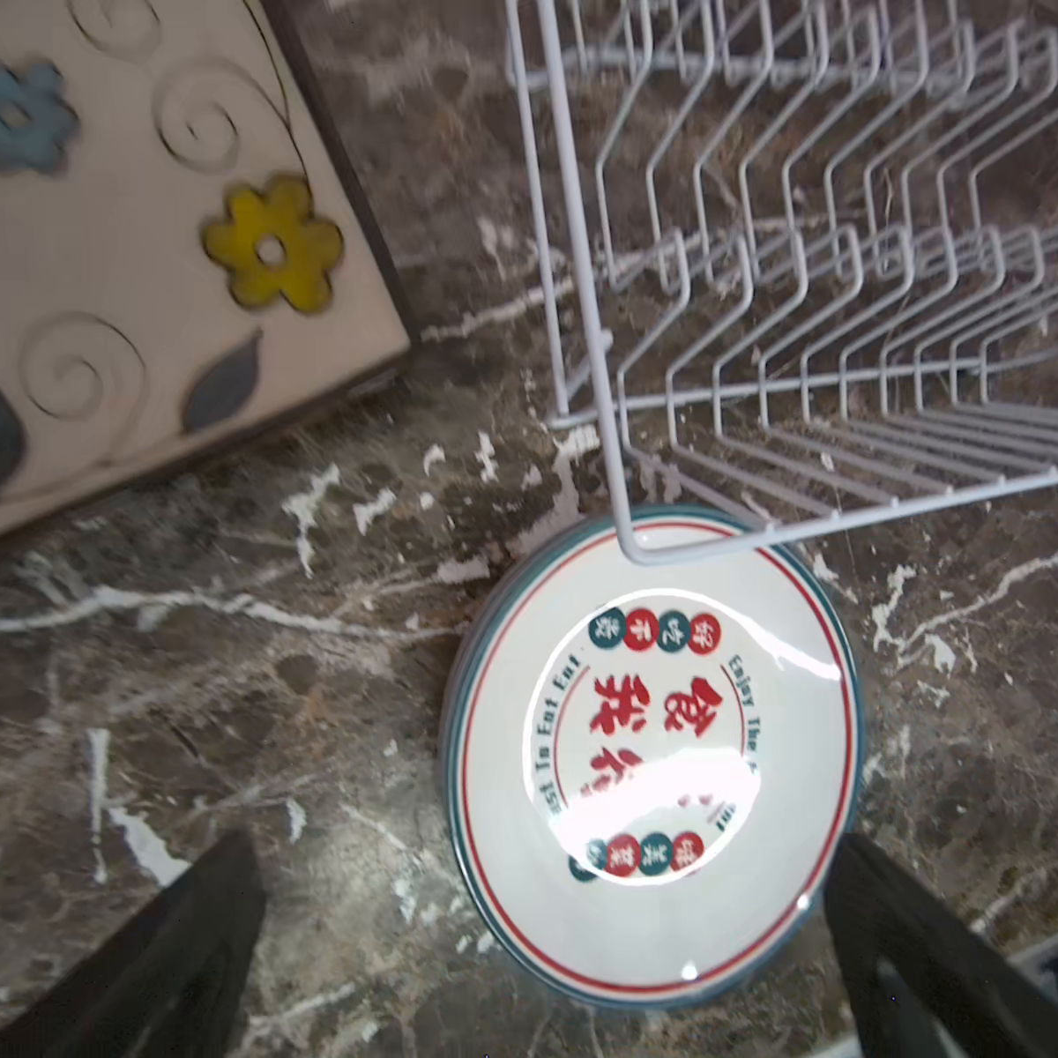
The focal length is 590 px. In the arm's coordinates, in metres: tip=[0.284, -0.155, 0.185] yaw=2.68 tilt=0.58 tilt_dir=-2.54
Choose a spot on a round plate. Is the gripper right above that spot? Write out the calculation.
Round plate: at (651, 725)
Where the gripper would land: (422, 658)
Gap right in the picture ≈ 0.102 m
Gap up in the picture ≈ -0.030 m
Picture right, in the arm's axes = (cos(yaw), sin(yaw)) = (cos(2.68), sin(2.68)) = (-0.895, 0.445)
Picture up, in the arm's axes = (-sin(yaw), cos(yaw)) = (-0.445, -0.895)
Move = gap right × picture right + gap up × picture up = 0.102 × (-0.895, 0.445) + (-0.030) × (-0.445, -0.895) = (-0.078, 0.072) m
Goal = tip + move = (0.284, -0.155) + (-0.078, 0.072) = (0.206, -0.083) m
Distance to move = √((-0.078)² + 0.072²) = 0.106 m
Lined up (within 0.02 m)? 0.106 ≥ 0.02, so no
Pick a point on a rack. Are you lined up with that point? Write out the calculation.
Rack: at (863, 226)
Where the gripper would land: (422, 658)
Gap right in the picture ≈ 0.250 m
Gap up in the picture ≈ 0.219 m
Picture right, in the arm's axes = (cos(yaw), sin(yaw)) = (cos(2.68), sin(2.68)) = (-0.895, 0.445)
Picture up, in the arm's axes = (-sin(yaw), cos(yaw)) = (-0.445, -0.895)
Move = gap right × picture right + gap up × picture up = 0.250 × (-0.895, 0.445) + 0.219 × (-0.445, -0.895) = (-0.321, -0.085) m
Goal = tip + move = (0.284, -0.155) + (-0.321, -0.085) = (-0.037, -0.240) m
Distance to move = √((-0.321)² + (-0.085)²) = 0.332 m
Lined up (within 0.02 m)? 0.332 ≥ 0.02, so no
